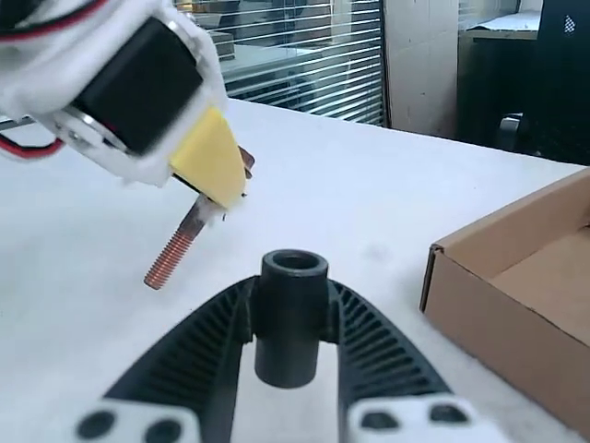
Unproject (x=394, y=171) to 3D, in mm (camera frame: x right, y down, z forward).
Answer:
(78, -44, 357)

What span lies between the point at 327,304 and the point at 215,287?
0.124 m

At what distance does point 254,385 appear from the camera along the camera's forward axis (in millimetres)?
180

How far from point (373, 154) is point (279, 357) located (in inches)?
11.48

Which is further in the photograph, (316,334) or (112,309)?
(112,309)

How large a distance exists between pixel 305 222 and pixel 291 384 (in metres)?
0.171

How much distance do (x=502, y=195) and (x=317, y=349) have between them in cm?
25.1

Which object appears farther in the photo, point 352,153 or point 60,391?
point 352,153

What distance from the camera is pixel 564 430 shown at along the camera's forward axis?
16.3 centimetres

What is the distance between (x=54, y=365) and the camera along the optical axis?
7.43 inches

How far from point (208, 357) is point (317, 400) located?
0.308 feet

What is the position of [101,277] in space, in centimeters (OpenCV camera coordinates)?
(-11.6, 3.2, 24.0)

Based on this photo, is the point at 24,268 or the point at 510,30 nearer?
the point at 24,268

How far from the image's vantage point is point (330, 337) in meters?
0.120

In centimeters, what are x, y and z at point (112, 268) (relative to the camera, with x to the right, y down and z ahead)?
(-11.3, 2.7, 24.7)

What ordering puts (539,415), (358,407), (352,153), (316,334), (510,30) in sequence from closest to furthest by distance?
1. (358,407)
2. (316,334)
3. (539,415)
4. (352,153)
5. (510,30)

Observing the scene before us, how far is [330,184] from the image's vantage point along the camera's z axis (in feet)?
1.108

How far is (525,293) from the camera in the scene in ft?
0.748

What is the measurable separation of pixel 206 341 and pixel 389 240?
7.45 inches

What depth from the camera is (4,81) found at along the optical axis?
0.119 m

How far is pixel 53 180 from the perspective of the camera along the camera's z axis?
1.148 feet

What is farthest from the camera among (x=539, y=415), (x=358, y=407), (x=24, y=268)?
(x=24, y=268)

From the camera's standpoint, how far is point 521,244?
237 millimetres
